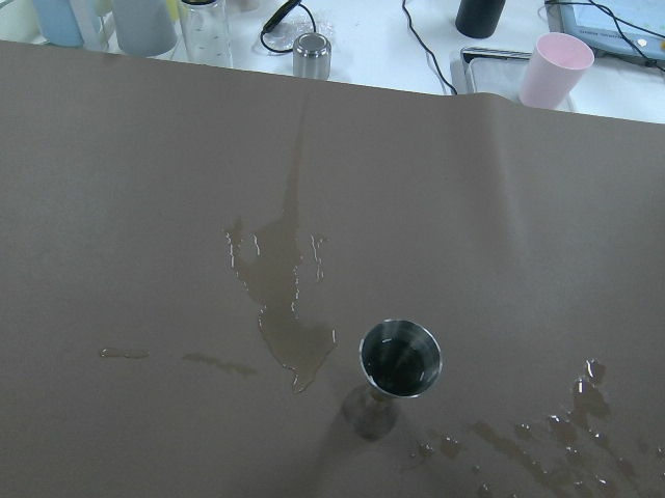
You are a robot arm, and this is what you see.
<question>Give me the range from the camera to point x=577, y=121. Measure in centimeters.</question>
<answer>57.1 cm</answer>
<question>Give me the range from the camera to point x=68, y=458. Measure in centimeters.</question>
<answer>33.9 cm</answer>
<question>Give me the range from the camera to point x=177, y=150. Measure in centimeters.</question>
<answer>50.5 cm</answer>
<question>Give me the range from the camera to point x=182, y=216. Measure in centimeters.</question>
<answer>46.0 cm</answer>
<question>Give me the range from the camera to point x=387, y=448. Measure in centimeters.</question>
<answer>35.7 cm</answer>
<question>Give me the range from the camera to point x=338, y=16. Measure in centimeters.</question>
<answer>84.2 cm</answer>
